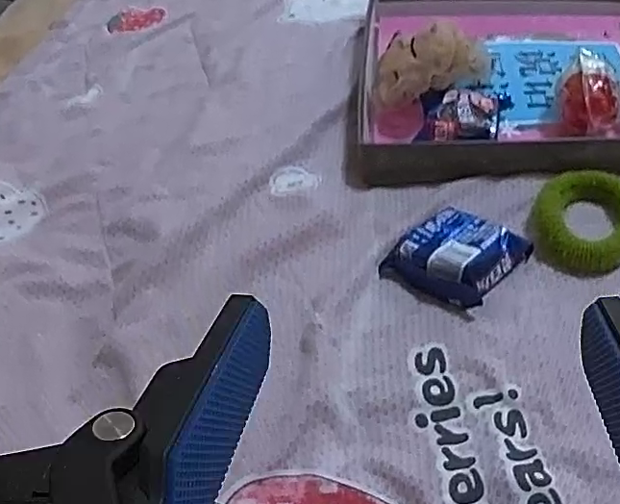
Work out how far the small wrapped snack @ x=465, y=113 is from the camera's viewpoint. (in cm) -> 40.0 cm
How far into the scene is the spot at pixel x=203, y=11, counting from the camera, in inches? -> 23.3 in
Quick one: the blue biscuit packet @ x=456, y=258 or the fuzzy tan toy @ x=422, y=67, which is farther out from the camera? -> The fuzzy tan toy
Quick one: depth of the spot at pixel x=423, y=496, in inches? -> 10.1 in
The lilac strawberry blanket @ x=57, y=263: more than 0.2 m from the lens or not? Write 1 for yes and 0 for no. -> 1
